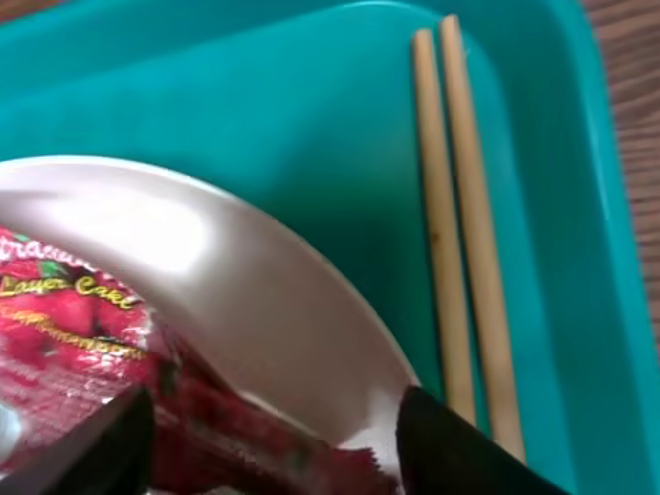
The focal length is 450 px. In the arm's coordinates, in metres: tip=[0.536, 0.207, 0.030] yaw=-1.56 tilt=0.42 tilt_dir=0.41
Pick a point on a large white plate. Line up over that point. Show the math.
Large white plate: at (285, 329)
Where the gripper would land: (283, 386)
Gap right in the picture ≈ 0.000 m
Gap up in the picture ≈ 0.014 m
Picture right, in the arm's axes = (cos(yaw), sin(yaw)) = (cos(-1.56), sin(-1.56)) = (0.011, -1.000)
Picture up, in the arm's axes = (-sin(yaw), cos(yaw)) = (1.000, 0.011)
Move = gap right × picture right + gap up × picture up = 0.000 × (0.011, -1.000) + 0.014 × (1.000, 0.011) = (0.014, 0.000) m
Target = tip + move = (0.536, 0.207) + (0.014, 0.000) = (0.550, 0.207) m
Length of the move = √(0.014² + 0.000²) = 0.014 m
Lined up already (within 0.02 m)? 0.014 < 0.02, so yes
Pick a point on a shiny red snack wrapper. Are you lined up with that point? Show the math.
Shiny red snack wrapper: at (35, 337)
Where the gripper would land: (283, 386)
Gap right in the picture ≈ -0.062 m
Gap up in the picture ≈ 0.011 m
Picture right, in the arm's axes = (cos(yaw), sin(yaw)) = (cos(-1.56), sin(-1.56)) = (0.011, -1.000)
Picture up, in the arm's axes = (-sin(yaw), cos(yaw)) = (1.000, 0.011)
Move = gap right × picture right + gap up × picture up = -0.062 × (0.011, -1.000) + 0.011 × (1.000, 0.011) = (0.010, 0.062) m
Target = tip + move = (0.536, 0.207) + (0.010, 0.062) = (0.546, 0.269) m
Length of the move = √(0.010² + 0.062²) = 0.063 m
Lined up (within 0.02 m)? 0.063 ≥ 0.02, so no
